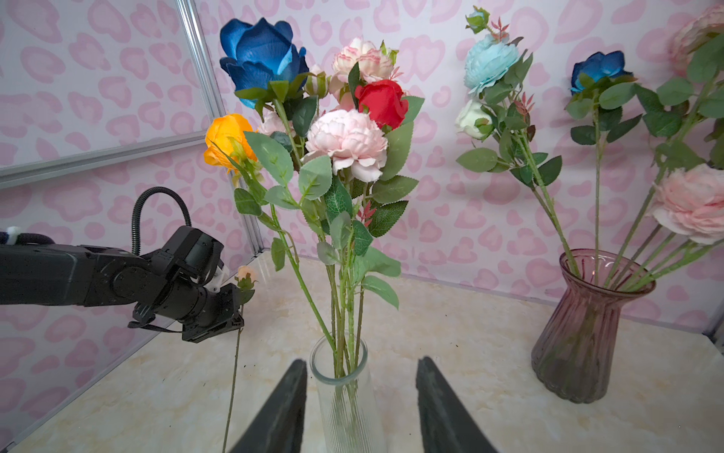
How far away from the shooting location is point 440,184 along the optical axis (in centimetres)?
60.8

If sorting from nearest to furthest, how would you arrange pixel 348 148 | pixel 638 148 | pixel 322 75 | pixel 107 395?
pixel 348 148, pixel 322 75, pixel 638 148, pixel 107 395

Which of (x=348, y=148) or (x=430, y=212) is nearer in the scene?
(x=348, y=148)

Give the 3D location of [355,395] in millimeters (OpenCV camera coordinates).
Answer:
(-5, 172, 276)

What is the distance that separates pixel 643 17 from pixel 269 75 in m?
0.563

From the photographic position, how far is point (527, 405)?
40.6 centimetres

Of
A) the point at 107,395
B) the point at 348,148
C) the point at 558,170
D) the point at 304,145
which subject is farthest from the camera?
the point at 107,395

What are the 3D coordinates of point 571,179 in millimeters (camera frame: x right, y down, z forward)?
(418, -89, 500)

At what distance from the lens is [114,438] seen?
1.401ft

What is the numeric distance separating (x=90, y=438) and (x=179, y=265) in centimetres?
35.2

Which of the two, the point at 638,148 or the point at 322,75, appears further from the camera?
the point at 638,148

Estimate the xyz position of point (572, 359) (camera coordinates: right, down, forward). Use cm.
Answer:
(32.4, 18.6, 38.3)

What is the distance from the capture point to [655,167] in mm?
440

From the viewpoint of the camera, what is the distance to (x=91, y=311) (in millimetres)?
574

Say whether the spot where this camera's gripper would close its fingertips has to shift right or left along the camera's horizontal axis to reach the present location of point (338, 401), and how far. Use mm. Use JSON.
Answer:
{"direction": "left", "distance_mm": 22}

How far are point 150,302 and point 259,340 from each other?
0.290m

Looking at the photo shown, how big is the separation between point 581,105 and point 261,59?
1.558 feet

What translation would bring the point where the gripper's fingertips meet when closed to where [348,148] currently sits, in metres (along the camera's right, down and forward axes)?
(-0.008, -0.111, 0.115)

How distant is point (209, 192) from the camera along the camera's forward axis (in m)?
0.799

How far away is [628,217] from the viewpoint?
1.589 feet

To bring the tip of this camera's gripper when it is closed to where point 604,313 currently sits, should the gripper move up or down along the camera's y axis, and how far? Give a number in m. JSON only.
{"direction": "down", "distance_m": 0.057}

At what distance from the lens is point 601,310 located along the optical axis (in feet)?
1.111

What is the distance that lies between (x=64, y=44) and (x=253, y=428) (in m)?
0.809

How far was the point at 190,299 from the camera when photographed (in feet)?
1.276

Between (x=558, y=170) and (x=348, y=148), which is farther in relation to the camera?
(x=558, y=170)

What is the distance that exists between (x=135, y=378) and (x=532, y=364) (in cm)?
78.0

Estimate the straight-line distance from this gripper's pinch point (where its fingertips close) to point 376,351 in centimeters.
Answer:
46.5
